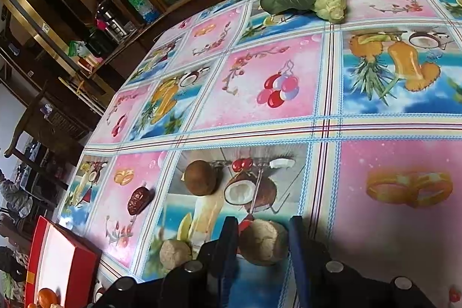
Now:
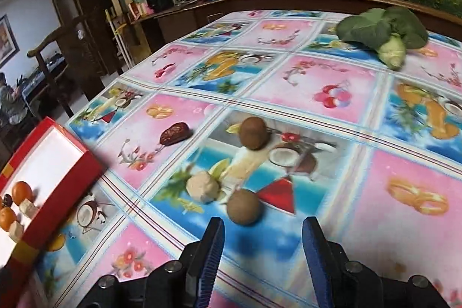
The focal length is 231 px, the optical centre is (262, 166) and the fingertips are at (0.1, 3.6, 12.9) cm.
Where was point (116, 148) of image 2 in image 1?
[102, 228]
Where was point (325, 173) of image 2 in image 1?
[289, 198]
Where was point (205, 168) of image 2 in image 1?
[173, 230]
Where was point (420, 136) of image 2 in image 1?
[393, 97]
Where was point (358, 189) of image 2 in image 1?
[330, 207]
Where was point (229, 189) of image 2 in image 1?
[199, 248]
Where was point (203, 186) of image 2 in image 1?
[172, 257]
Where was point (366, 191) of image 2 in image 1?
[341, 205]
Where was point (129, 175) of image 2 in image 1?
[118, 254]
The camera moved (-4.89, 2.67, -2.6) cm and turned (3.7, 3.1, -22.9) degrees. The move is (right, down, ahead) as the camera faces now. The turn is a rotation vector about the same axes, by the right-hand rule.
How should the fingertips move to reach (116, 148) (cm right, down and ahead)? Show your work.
Same point in image 1: (102, 228)
Lens distortion: too large to triangulate
Estimated depth ≈ 23.4 cm
Right of the camera ≈ -17.3 cm
Down from the camera ≈ -2.1 cm
Offset = (right, down, depth) - fingertips = (-17.3, -2.1, 23.4) - (0.1, 3.6, 12.9) = (-17.4, -5.7, 10.5) cm
Is that point where the fingertips would close? no
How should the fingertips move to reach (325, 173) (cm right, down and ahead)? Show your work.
Same point in image 1: (289, 198)
Lens distortion: small
With the camera's turn undone = (289, 198) rotated by (-3.7, -3.1, 22.9) degrees = (259, 218)
Shift in x = 259 - 325 = -66 px
Pixels from centre = 259 - 262 = -3 px
Depth = (focal length · move right - pixels from centre · move ahead) / shift = (231 · (-4.89) - (-3) · (-2.6)) / (-66) = (-1129.59 - 7.8) / (-66) = -1137.39 / (-66) = 17.2 cm
Right of the camera ≈ 4.9 cm
Down from the camera ≈ 0.6 cm
Offset = (right, down, depth) - fingertips = (4.9, 0.6, 17.2) - (0.1, 3.6, 12.9) = (4.8, -3.0, 4.3) cm
Is that point where the fingertips would close? no
